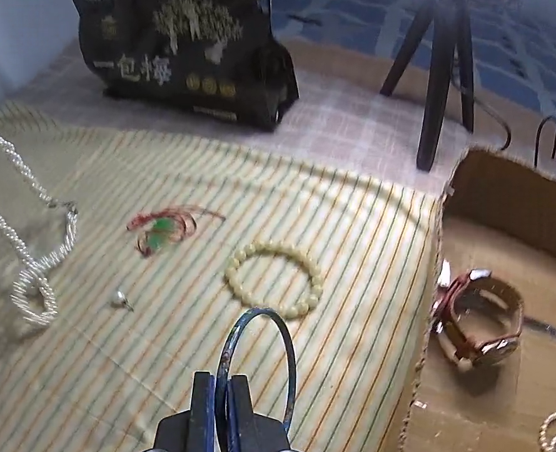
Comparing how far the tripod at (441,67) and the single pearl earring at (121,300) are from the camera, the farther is the tripod.
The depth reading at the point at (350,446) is 7.1 in.
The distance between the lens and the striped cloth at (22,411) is 7.2 in.
